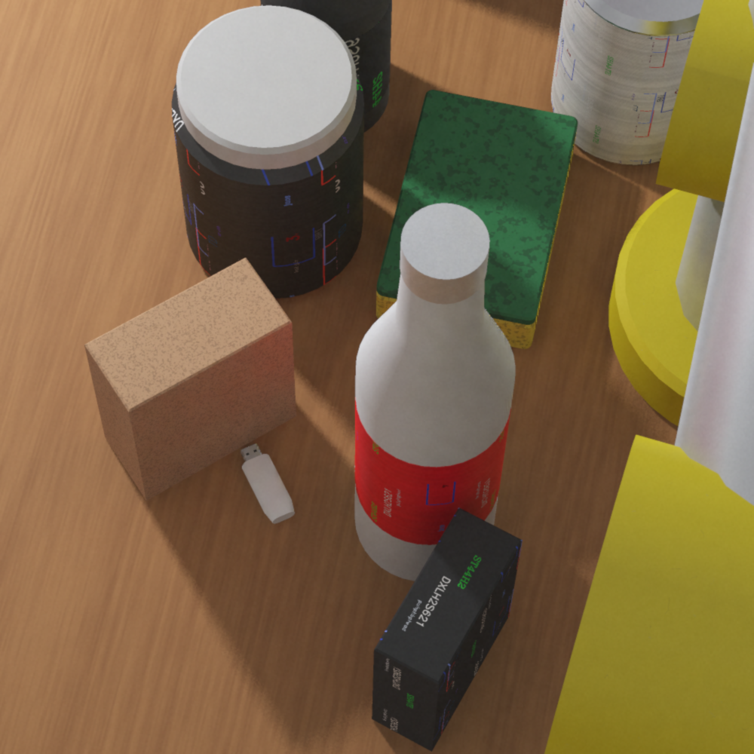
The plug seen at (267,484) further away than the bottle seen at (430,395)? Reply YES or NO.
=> YES
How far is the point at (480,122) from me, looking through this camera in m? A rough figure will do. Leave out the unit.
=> 1.01
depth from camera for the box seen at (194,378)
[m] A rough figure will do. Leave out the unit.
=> 0.89
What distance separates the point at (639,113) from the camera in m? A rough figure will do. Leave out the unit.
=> 1.00
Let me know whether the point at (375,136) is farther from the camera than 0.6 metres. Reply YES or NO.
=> YES
